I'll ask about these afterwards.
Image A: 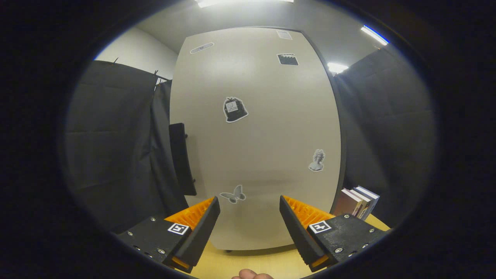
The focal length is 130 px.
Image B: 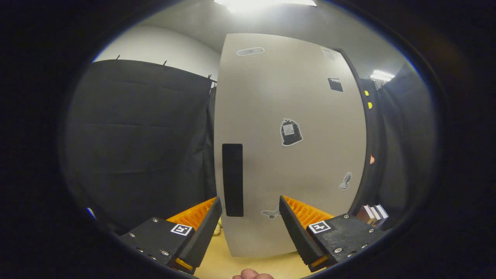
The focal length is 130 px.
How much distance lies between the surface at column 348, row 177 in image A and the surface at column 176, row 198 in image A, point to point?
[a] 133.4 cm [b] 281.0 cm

[a]

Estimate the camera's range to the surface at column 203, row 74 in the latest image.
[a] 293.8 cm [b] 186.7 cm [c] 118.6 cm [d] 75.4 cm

[c]

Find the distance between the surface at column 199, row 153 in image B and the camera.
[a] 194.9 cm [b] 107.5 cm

[b]

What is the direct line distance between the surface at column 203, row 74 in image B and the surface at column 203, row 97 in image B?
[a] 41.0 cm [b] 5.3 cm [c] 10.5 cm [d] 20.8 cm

[a]

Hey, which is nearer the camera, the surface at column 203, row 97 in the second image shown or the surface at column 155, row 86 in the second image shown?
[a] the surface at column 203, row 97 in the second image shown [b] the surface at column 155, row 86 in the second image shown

[b]

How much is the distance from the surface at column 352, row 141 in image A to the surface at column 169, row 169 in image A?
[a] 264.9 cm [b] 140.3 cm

[b]

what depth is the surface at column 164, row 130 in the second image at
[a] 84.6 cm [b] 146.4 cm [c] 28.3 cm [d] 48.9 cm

[a]

